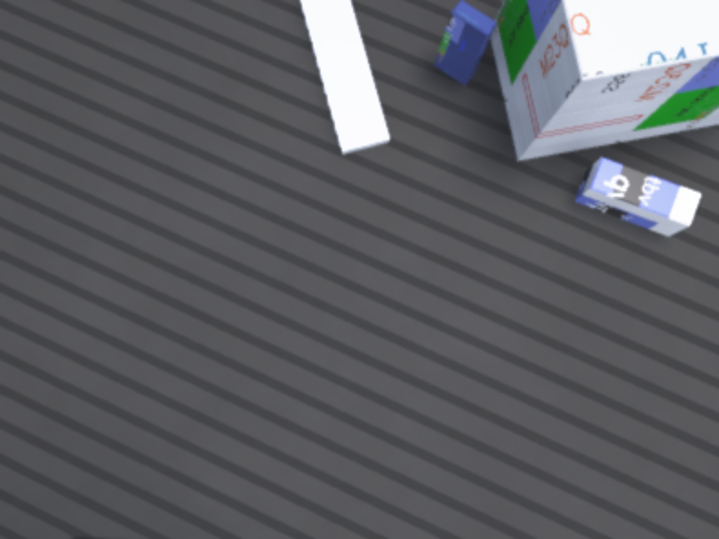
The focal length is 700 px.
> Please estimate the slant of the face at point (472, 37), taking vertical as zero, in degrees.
about 1°
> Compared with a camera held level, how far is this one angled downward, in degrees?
about 78°
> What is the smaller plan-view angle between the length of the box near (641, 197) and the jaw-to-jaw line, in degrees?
about 20°
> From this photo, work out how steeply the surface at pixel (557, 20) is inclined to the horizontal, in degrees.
about 89°
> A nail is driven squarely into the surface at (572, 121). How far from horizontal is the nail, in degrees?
about 0°
